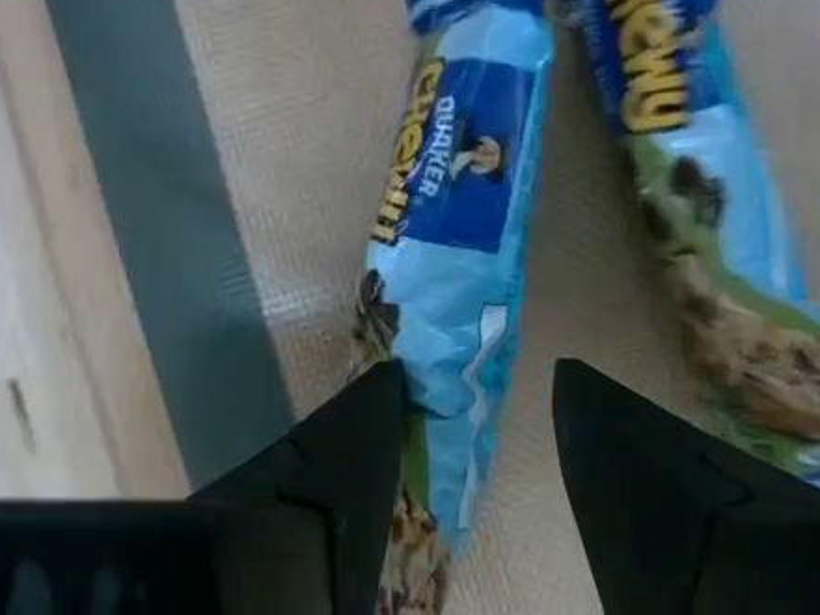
Locate a granola bar and estimate the distance from the camera (mm).
=> (451,317), 101 mm
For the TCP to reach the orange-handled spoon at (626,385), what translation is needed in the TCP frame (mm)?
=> No orange-handled spoon in view, so I can't say.
